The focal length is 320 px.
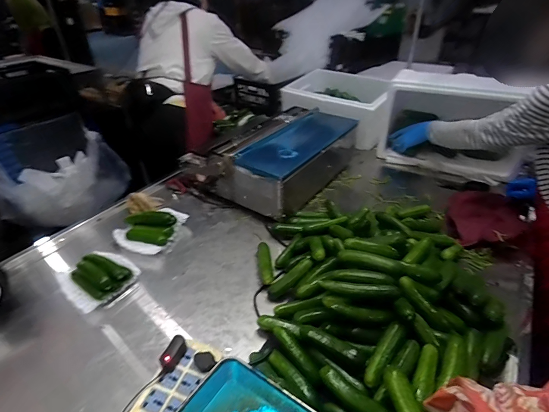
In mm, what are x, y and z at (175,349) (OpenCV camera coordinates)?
(-177, 256, 574)

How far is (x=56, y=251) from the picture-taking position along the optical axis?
85.4 centimetres

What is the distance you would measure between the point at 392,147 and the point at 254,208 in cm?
62.4

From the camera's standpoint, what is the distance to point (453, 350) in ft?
1.774

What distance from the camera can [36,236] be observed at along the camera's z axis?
173.2 centimetres

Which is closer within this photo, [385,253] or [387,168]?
[385,253]

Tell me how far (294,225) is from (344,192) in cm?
28.5

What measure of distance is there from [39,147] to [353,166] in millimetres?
1556

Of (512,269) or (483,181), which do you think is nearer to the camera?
(512,269)

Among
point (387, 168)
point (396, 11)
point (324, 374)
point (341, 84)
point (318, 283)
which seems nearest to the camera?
point (324, 374)

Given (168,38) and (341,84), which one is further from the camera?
(341,84)

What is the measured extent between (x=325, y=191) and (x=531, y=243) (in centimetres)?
57.2

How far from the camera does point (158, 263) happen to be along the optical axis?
83.5cm

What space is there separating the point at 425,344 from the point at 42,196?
65.99 inches

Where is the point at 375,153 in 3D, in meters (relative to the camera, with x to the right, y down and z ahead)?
(0.402, -0.210, 1.280)

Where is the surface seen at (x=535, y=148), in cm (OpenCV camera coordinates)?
(63.6, -13.9, 78.4)

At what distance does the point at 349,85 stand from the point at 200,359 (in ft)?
4.097

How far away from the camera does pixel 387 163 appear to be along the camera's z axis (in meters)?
1.241

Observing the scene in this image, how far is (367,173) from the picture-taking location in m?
1.172

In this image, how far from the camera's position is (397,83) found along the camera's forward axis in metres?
1.069

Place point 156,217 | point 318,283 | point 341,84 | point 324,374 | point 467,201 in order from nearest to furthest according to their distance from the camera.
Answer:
point 324,374 → point 318,283 → point 156,217 → point 467,201 → point 341,84

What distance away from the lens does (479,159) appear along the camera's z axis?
113.2 centimetres

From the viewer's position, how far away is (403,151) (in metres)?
1.222
